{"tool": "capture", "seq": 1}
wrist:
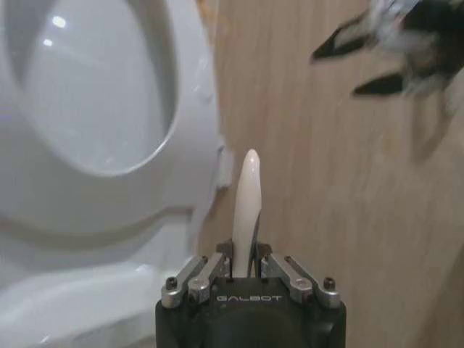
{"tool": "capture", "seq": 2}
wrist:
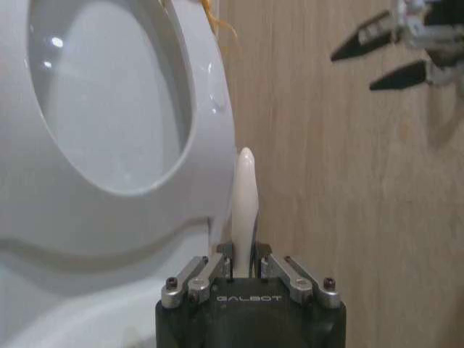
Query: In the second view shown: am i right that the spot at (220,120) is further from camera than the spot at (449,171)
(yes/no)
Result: no
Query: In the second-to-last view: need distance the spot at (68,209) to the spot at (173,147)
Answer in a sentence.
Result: Taking depth into account, the spot at (68,209) and the spot at (173,147) are 14.3 cm apart.
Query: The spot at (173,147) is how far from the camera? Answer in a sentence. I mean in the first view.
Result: The z-distance from the camera to the spot at (173,147) is 35.3 cm.
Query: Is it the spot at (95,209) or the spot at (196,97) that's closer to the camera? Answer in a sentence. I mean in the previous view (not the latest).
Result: Looking at the spot at (95,209) and the spot at (196,97), what sits nearer the lens is the spot at (95,209).
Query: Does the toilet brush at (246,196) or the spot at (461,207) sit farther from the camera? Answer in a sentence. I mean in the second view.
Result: From the camera's viewpoint, the farther of the toilet brush at (246,196) and the spot at (461,207) is the spot at (461,207).
